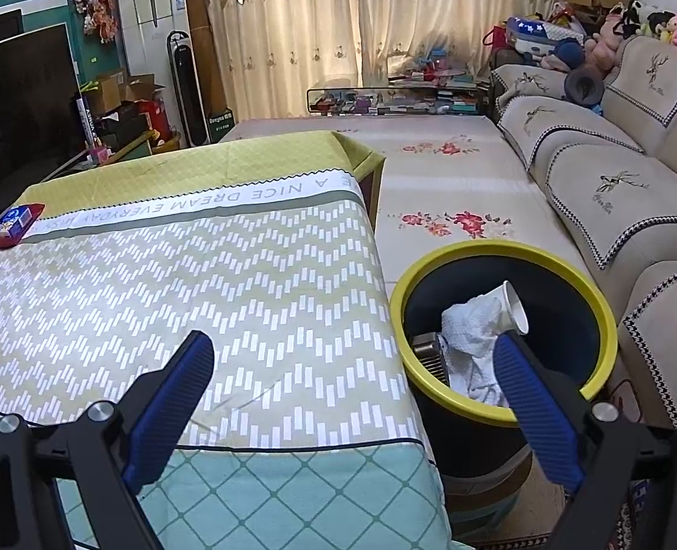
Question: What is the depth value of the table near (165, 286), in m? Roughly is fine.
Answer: 0.33 meters

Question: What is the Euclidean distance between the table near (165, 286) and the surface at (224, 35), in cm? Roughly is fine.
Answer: 291 centimeters

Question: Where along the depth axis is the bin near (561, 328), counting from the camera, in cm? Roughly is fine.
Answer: 37 centimeters

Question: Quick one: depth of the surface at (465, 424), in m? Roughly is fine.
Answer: 0.30 meters

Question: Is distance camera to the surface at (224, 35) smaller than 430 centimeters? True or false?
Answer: true

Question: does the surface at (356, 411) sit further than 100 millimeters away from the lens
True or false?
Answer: true

